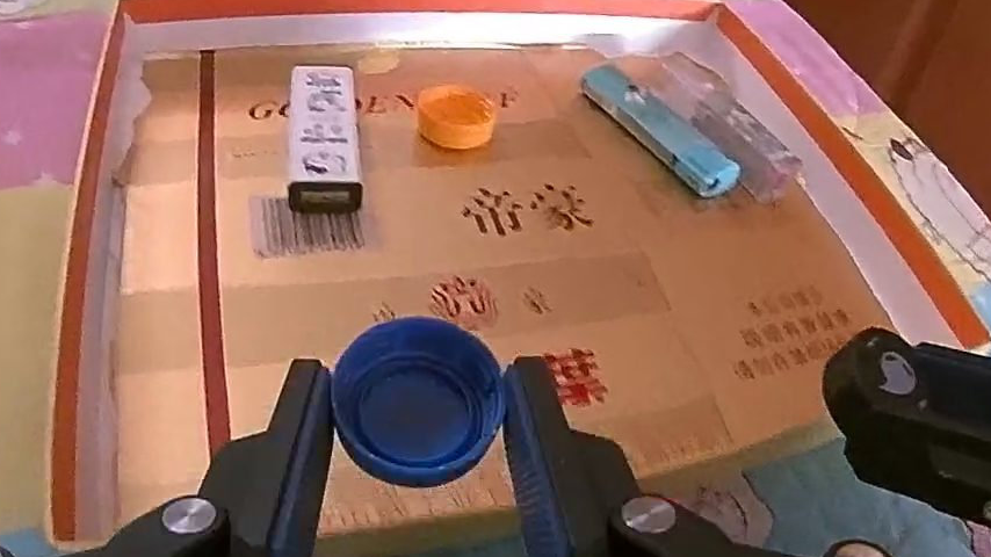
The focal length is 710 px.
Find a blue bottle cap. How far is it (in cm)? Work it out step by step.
Location: (417, 403)
Edges: (417, 317), (417, 489)
Apparent size = 489 - 317 = 172 px
Actual size ~ 3.1 cm
Depth = focal length * actual size / apparent size = 710 * 3.1 / 172 = 12.8 cm
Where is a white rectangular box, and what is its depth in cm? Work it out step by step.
Location: (324, 137)
Edges: (288, 140), (359, 139)
Apparent size = sqrt((359 - 288)**2 + (140 - 139)**2) = 71 px
Actual size ~ 2.5 cm
Depth = focal length * actual size / apparent size = 710 * 2.5 / 71 = 25.0 cm
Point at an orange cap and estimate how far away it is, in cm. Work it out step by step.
Location: (457, 114)
Edges: (417, 118), (496, 118)
Apparent size = 496 - 417 = 79 px
Actual size ~ 3.1 cm
Depth = focal length * actual size / apparent size = 710 * 3.1 / 79 = 27.9 cm
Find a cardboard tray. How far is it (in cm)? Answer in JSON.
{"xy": [85, 196], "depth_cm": 20.0}
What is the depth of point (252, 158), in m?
0.256
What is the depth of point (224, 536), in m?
0.077
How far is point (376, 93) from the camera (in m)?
0.297
